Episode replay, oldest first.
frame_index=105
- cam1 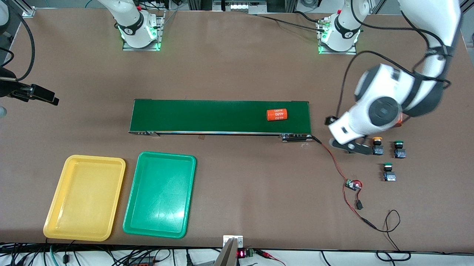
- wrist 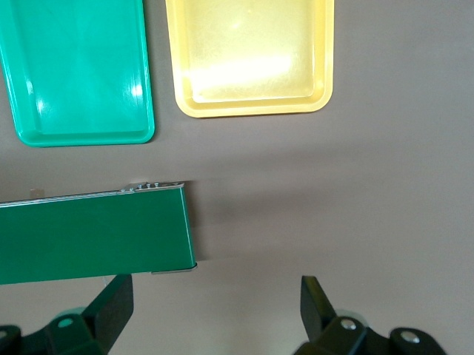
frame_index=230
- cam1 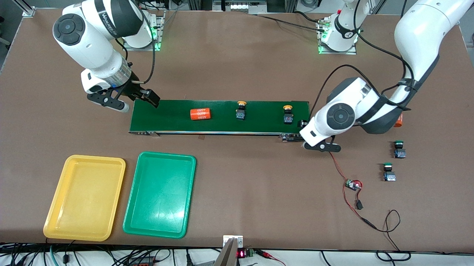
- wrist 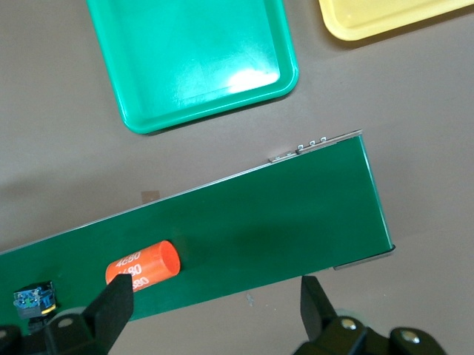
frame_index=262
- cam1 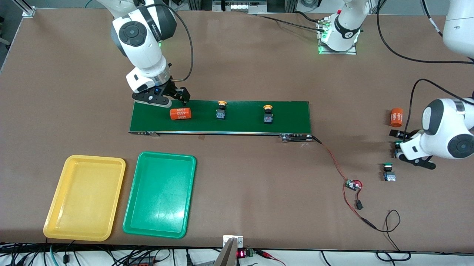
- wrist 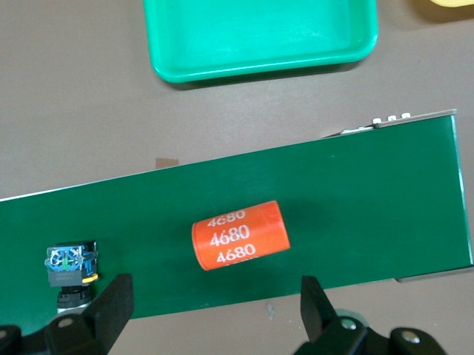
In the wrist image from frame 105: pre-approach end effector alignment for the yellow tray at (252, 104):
Right by 0.039m, up by 0.151m.
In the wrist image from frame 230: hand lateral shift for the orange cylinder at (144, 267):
Left by 0.104m.
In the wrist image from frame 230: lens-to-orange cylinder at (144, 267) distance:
0.353m.
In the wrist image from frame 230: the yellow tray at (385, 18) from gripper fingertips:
0.387m.
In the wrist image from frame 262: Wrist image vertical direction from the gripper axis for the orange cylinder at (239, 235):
Up.
